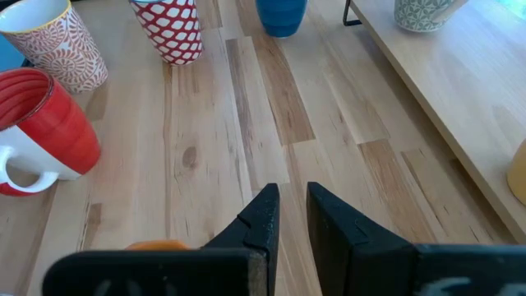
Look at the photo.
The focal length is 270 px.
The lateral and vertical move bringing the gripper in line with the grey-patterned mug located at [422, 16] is 18.2 cm to the right and 9.4 cm up.
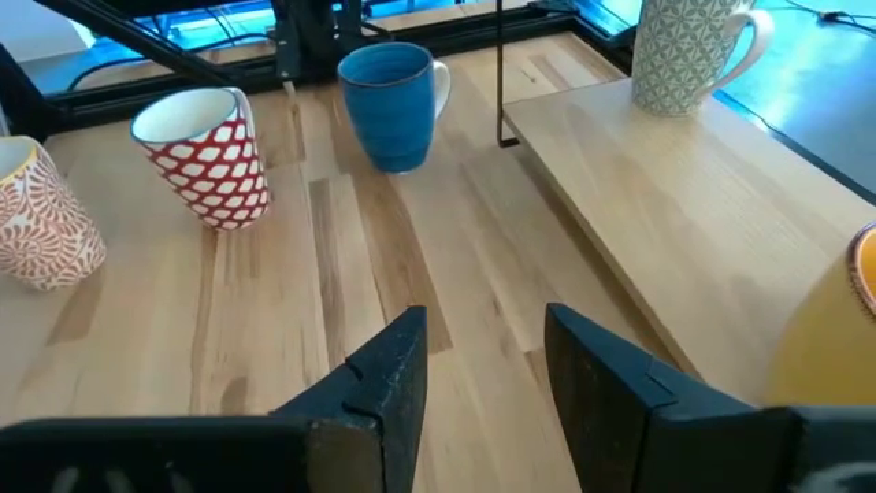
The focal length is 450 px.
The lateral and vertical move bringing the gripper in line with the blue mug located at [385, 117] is 6.6 cm to the left and 2.5 cm up.
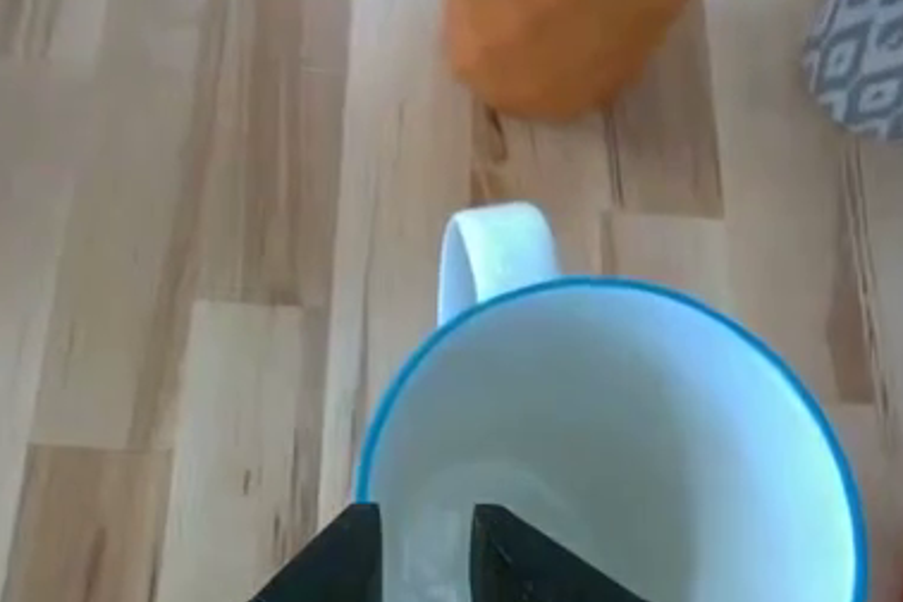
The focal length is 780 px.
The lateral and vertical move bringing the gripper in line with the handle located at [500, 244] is 1.6 cm to the right and 3.3 cm up.
